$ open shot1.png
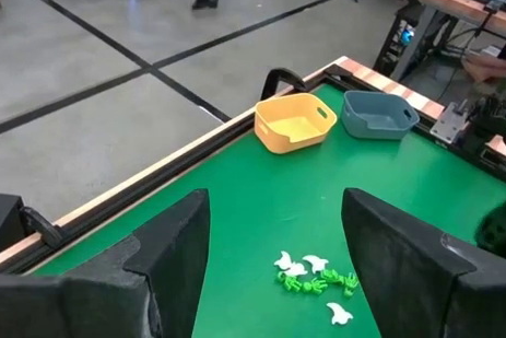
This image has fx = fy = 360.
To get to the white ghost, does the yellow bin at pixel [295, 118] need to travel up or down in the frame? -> down
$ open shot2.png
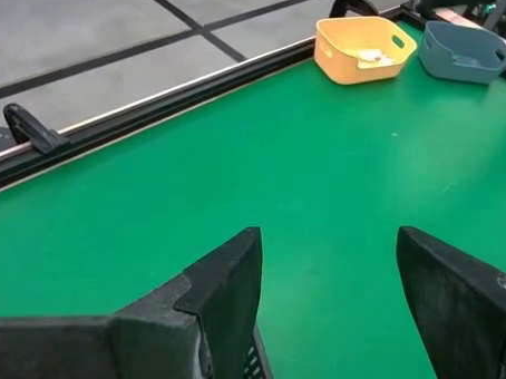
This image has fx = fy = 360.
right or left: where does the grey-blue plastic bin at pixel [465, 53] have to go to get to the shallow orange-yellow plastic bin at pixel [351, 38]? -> left
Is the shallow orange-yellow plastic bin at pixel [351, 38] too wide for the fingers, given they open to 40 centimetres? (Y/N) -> N
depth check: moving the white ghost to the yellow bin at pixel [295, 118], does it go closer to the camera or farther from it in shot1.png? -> farther
